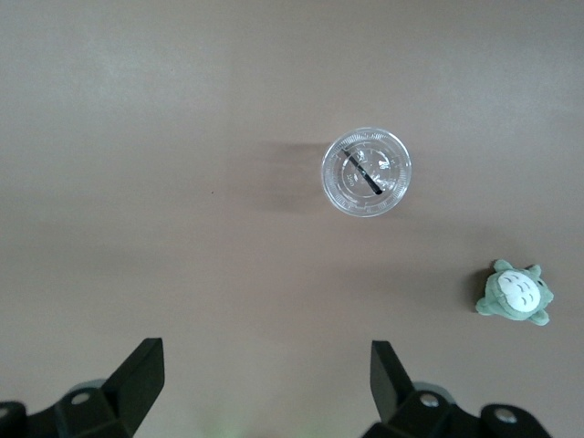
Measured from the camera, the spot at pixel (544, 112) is 51.0 cm away.
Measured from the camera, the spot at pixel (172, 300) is 57.2 cm away.
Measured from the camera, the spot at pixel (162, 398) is 61.8 cm away.
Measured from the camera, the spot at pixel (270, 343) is 59.5 cm away.
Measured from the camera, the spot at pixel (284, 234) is 54.9 cm away.
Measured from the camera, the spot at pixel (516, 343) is 60.2 cm away.
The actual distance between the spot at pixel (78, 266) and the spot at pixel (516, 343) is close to 74.1 cm.
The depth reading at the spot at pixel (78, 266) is 55.6 cm.
